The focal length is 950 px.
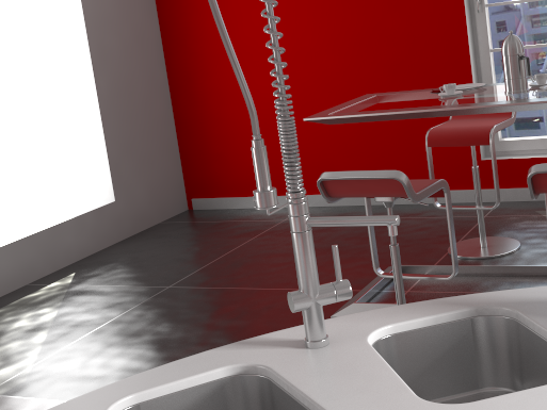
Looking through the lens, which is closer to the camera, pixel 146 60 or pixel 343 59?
pixel 343 59

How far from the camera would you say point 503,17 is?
6.33 metres

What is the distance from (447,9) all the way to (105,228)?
2.88 meters

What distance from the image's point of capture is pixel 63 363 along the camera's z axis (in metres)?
4.62

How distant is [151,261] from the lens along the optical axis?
6.30m

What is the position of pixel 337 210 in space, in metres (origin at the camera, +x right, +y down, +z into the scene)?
(0.47, 0.04, 6.99)

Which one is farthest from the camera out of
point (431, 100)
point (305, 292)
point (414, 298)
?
point (414, 298)

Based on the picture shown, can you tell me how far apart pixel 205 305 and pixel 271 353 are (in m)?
3.35

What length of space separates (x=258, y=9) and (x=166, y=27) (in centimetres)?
85

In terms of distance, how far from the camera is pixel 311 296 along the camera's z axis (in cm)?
184

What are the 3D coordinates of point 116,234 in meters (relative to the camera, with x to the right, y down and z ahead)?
(-1.14, 0.22, 6.98)

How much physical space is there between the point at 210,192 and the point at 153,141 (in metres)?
0.64

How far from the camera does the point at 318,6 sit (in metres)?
6.81

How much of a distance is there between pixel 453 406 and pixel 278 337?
52 centimetres

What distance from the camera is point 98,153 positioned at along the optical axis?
6.94 meters

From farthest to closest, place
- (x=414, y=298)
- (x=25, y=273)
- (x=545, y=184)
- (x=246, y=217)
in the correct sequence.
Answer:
(x=246, y=217) → (x=25, y=273) → (x=414, y=298) → (x=545, y=184)

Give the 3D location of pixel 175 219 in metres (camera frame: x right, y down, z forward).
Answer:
(-0.77, 0.11, 7.48)

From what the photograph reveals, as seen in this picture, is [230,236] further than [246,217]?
No

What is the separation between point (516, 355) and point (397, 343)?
244 millimetres

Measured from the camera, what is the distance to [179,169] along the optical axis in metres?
7.70

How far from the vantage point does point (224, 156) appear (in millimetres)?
7507

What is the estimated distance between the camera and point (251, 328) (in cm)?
471

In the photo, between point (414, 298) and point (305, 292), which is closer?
point (305, 292)
